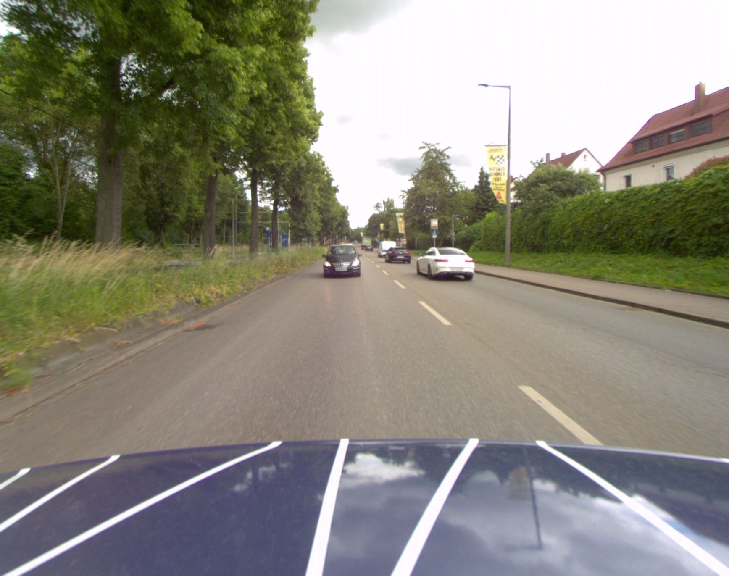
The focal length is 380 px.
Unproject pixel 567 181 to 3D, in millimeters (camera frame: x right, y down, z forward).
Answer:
(11843, -6307, 22577)

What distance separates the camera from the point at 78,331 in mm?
5400

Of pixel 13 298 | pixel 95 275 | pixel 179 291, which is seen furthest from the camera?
pixel 179 291

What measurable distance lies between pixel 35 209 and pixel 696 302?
32.0m

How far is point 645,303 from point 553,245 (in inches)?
493

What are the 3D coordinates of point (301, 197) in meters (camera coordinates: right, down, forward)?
(-4.64, -6.62, 27.03)

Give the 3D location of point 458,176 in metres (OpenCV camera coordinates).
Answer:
(11.76, -14.10, 47.70)

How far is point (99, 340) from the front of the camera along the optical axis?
18.0 ft

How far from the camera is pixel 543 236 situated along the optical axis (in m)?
23.3

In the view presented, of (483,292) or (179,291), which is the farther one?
(483,292)

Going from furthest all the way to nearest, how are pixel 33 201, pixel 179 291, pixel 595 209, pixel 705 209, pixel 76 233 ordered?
pixel 76 233 > pixel 33 201 > pixel 595 209 > pixel 705 209 > pixel 179 291

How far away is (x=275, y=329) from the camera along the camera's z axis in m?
7.72

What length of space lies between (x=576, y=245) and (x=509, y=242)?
4316 mm

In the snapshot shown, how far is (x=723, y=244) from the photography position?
12.6 m

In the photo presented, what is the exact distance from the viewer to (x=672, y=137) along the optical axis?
27922 millimetres

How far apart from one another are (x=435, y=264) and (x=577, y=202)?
9503mm

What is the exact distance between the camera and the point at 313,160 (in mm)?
24161

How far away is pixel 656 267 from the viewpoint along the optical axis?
1399 cm

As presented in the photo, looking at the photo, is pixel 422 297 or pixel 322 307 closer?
pixel 322 307

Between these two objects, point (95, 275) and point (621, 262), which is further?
point (621, 262)

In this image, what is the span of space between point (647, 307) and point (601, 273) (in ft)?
21.0

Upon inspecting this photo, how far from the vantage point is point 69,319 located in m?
5.55

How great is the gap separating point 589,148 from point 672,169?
16.9 m
